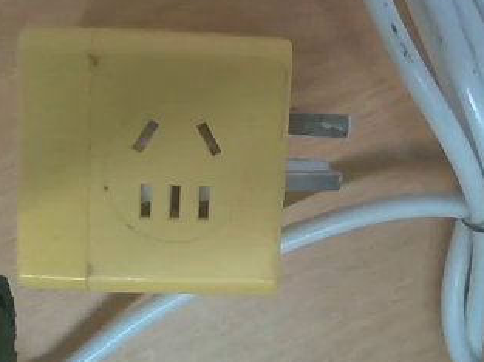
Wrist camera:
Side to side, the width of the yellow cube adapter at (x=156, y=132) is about 0.056 metres.
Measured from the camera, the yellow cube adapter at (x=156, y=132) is 0.130 metres away.
